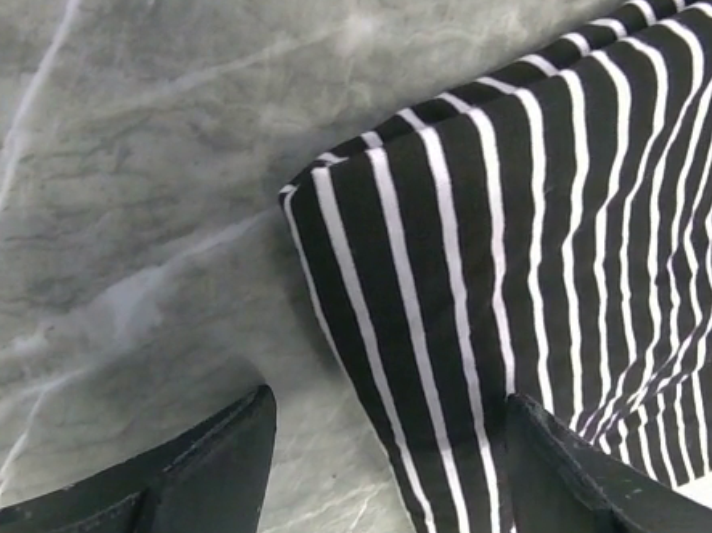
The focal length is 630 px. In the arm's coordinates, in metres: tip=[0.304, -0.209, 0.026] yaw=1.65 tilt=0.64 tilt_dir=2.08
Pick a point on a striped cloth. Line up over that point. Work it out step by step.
Striped cloth: at (608, 230)
Going straight down, the gripper lands at: (385, 404)
Offset right in the picture ≈ 0.064 m
Offset up in the picture ≈ 0.030 m
Picture right, in the arm's axes = (cos(yaw), sin(yaw)) = (cos(1.65), sin(1.65)) = (-0.079, 0.997)
Picture up, in the arm's axes = (-sin(yaw), cos(yaw)) = (-0.997, -0.079)
Move = offset right × picture right + offset up × picture up = 0.064 × (-0.079, 0.997) + 0.030 × (-0.997, -0.079) = (-0.035, 0.061) m
Goal = tip + move = (0.304, -0.209) + (-0.035, 0.061) = (0.269, -0.148) m
Distance to move = √((-0.035)² + 0.061²) = 0.070 m
Already lined up (within 0.02 m)? 0.070 ≥ 0.02, so no
